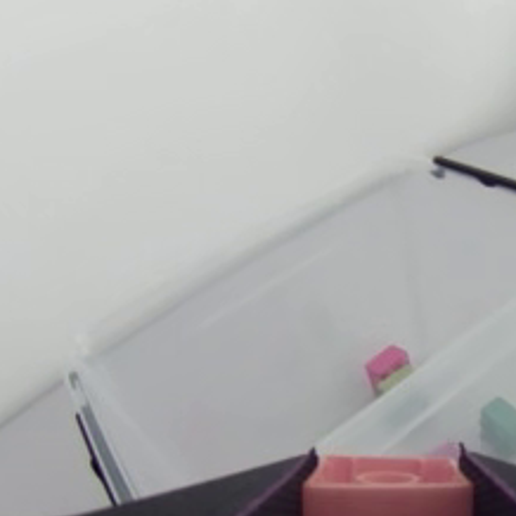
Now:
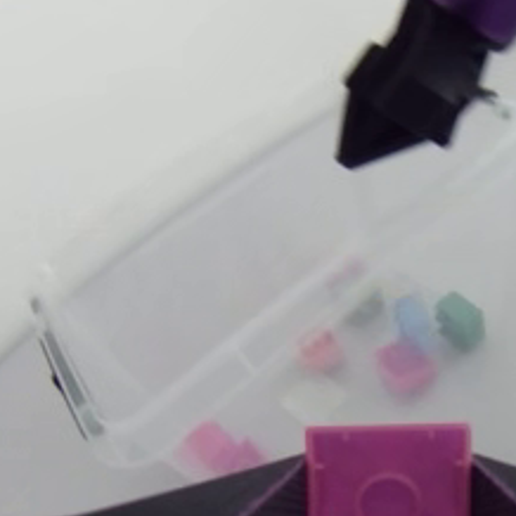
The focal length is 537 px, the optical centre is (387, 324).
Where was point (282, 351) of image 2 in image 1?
hidden
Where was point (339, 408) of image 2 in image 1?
hidden
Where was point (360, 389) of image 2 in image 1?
hidden
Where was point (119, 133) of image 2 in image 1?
[159, 197]
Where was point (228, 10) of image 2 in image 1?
[277, 81]
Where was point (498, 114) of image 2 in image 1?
out of view
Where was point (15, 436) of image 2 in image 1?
[29, 496]
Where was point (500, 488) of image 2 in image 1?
on the gripper
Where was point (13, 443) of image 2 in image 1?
[26, 503]
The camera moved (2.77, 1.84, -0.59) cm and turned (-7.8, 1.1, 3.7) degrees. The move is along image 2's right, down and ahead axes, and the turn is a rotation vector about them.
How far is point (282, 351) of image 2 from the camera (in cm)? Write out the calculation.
In image 1: hidden, so can't triangulate
Estimated depth ≈ 21.3 cm
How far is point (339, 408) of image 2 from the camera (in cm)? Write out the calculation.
In image 1: hidden, so can't triangulate
Estimated depth ≈ 38.6 cm
